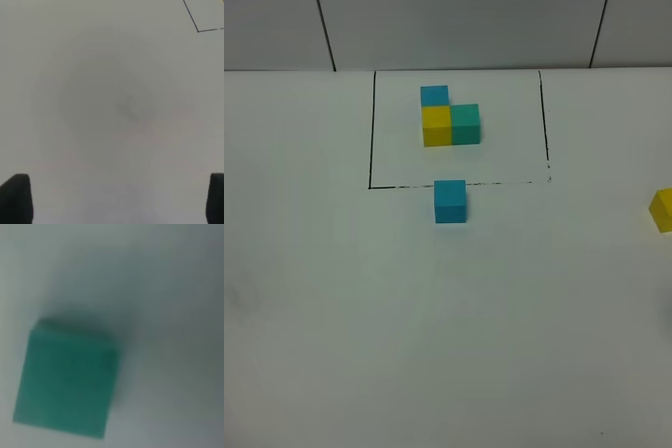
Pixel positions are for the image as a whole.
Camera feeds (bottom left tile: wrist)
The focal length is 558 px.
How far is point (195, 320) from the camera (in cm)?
27.2
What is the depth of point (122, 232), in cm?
27.2
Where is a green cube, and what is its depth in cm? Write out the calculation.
Position in the image: (67, 379)
Endpoints: (23, 367), (114, 385)
Span in pixels = √((114 − 23)² + (385 − 367)²) = 93 px
Physical span ≈ 4.0 cm
Distance from the camera = focal length × physical span / span in pixels = 558 × 4.0 / 93 = 24.0 cm
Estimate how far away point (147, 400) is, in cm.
27.2
